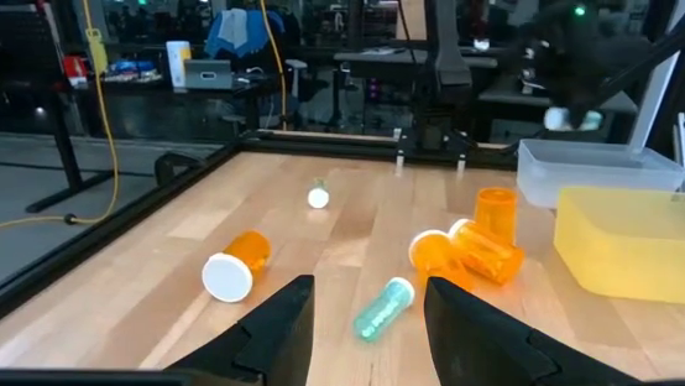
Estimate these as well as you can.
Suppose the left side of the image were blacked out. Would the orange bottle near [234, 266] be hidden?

Yes

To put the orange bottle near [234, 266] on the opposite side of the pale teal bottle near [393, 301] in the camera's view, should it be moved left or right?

Right

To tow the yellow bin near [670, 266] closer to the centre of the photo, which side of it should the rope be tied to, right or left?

Left

